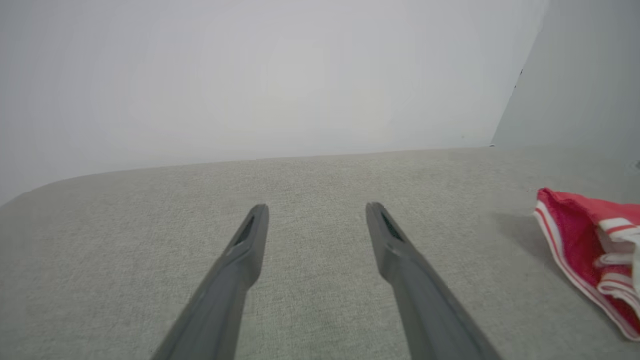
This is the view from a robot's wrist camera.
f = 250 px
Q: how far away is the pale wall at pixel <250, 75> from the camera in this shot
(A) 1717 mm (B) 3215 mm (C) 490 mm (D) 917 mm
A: (C)
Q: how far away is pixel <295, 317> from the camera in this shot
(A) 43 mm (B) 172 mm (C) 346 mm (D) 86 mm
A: (B)
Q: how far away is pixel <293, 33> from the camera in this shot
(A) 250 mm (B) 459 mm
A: (B)
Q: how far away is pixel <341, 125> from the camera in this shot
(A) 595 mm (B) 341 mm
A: (A)
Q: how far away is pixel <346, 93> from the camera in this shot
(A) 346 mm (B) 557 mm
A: (B)
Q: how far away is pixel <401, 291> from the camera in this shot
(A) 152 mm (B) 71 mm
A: (B)
